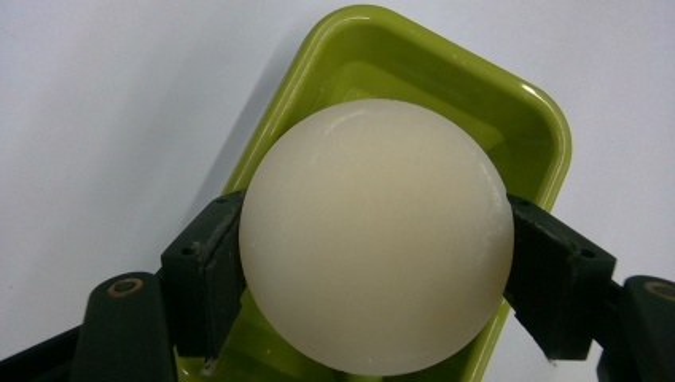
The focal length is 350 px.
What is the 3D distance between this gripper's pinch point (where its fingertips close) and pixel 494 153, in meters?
0.055

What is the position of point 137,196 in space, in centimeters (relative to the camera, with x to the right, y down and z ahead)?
(-7.6, 0.2, 13.0)

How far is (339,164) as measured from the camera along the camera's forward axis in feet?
0.244

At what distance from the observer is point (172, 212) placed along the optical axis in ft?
0.429

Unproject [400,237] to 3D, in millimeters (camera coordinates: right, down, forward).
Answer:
(13, 10, 74)

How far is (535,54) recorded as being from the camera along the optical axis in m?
0.153

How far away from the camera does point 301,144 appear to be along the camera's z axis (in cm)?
7.7

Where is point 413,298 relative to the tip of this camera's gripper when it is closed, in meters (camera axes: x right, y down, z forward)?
(0.007, 0.016, -0.039)

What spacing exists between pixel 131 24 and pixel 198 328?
12.6cm

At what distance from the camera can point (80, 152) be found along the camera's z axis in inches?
5.09

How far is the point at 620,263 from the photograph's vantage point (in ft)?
0.489

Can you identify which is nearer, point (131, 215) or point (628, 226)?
point (131, 215)

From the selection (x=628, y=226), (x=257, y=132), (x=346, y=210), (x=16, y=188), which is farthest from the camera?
(x=628, y=226)

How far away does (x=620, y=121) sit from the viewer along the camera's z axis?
15.5cm

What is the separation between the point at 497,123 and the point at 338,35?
2.47 inches

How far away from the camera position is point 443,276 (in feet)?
0.243

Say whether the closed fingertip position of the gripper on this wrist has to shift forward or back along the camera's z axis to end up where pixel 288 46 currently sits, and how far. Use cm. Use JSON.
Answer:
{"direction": "forward", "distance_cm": 2.7}

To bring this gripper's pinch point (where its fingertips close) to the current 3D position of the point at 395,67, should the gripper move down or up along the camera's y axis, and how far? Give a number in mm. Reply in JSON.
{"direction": "up", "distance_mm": 51}

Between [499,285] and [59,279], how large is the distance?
14.6 cm

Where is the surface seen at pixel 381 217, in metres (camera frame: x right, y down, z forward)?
(0.009, 0.006, 0.074)

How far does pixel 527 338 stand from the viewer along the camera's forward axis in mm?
141

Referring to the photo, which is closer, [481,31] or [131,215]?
[131,215]

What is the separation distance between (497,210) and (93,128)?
14.2 centimetres

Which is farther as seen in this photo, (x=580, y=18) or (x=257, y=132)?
(x=580, y=18)

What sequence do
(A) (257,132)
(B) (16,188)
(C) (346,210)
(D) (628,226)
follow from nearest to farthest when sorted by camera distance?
(C) (346,210), (A) (257,132), (B) (16,188), (D) (628,226)

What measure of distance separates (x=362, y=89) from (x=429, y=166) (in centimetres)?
6.7

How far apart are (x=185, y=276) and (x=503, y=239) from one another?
0.220ft
